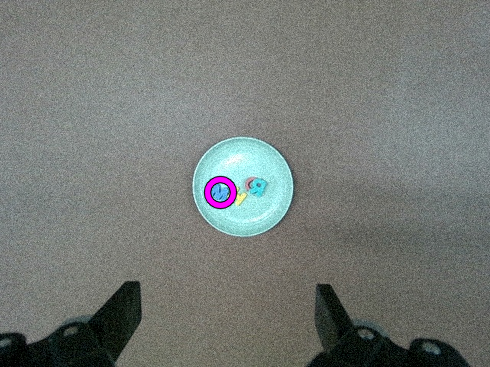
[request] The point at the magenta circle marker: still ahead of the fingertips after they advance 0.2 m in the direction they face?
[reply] yep
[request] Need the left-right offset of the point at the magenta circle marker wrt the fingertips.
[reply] 0.046 m left
